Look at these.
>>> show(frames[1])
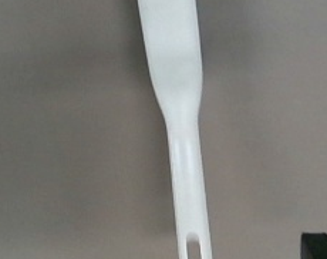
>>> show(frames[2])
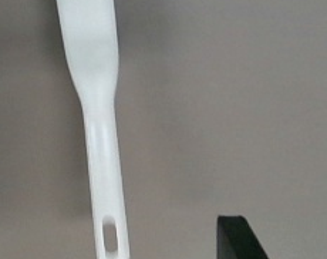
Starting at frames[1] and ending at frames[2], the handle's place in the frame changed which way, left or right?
left
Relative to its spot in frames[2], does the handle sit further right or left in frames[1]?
right
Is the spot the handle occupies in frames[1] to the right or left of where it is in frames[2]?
right
